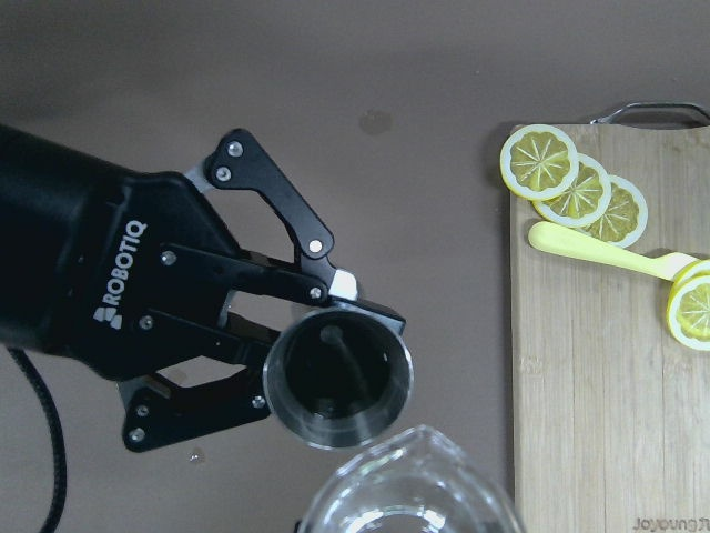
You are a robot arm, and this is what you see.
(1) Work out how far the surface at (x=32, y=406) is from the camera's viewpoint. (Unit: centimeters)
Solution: 41.3 cm.
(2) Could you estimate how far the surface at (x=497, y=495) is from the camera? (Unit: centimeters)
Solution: 39.5 cm.
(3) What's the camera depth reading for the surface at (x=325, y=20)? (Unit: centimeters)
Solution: 42.5 cm.
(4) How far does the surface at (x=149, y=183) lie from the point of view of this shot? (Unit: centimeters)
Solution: 18.7 cm.
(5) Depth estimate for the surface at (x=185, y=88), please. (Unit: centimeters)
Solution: 42.4 cm.
